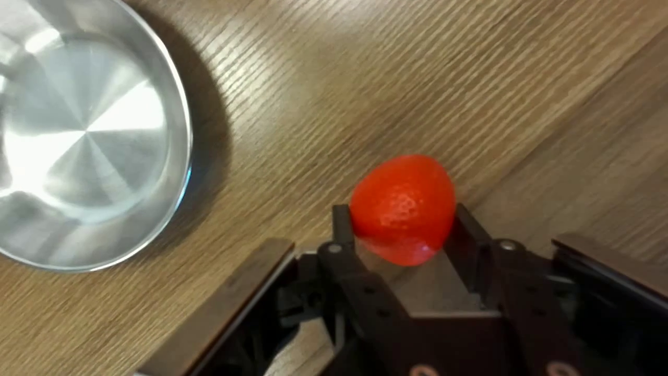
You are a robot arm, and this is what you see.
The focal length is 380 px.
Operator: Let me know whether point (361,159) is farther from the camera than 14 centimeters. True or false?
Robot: true
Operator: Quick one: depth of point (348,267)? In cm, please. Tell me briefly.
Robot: 11.5 centimeters from the camera.
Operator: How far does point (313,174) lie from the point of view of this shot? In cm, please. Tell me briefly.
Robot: Point (313,174) sits about 19.3 centimeters away.
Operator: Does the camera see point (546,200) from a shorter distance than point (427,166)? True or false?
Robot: false
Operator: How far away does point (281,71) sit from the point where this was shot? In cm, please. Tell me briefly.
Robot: 18.7 centimeters or so.
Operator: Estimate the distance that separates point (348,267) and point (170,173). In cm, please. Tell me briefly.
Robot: ~11.9 centimeters
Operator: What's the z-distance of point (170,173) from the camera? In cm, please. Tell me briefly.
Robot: The depth is 19.1 centimeters.
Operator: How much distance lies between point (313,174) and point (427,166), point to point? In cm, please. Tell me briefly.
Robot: About 6.2 centimeters apart.
